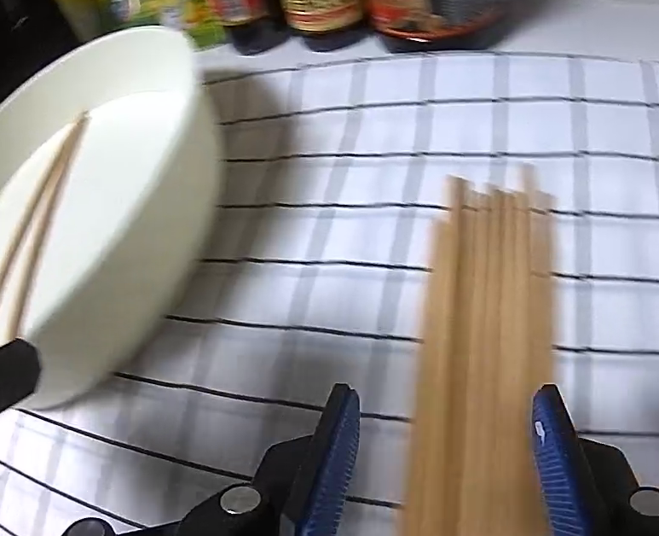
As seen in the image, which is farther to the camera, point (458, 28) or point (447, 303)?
point (458, 28)

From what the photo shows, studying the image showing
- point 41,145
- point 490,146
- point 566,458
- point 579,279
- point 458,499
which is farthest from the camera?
point 41,145

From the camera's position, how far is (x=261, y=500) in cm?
7.7

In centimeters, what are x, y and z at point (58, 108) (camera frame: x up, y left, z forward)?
(13.7, 24.5, 40.4)

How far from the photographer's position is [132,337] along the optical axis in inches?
10.56

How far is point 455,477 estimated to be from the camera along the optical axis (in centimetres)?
20.0

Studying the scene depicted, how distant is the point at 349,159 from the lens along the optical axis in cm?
31.6

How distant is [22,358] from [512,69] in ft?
0.978

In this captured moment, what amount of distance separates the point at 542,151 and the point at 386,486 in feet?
0.647

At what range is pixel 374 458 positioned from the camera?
0.714ft

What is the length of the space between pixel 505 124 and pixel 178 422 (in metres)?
0.246

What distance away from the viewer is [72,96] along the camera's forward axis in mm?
402

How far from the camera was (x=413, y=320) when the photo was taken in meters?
0.246

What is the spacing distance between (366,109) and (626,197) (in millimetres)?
170

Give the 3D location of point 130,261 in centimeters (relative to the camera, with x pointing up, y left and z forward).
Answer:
(0.3, 9.6, 23.8)

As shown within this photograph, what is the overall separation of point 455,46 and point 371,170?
0.114 m

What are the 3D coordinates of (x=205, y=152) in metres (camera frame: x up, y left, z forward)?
(0.064, 0.072, 0.286)

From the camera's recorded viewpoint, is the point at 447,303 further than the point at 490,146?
No

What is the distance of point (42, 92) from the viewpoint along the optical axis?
0.391m

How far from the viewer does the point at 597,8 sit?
343mm

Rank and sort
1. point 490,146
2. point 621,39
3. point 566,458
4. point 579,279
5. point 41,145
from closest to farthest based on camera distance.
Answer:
point 566,458
point 579,279
point 490,146
point 621,39
point 41,145

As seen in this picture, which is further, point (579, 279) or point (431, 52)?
point (431, 52)
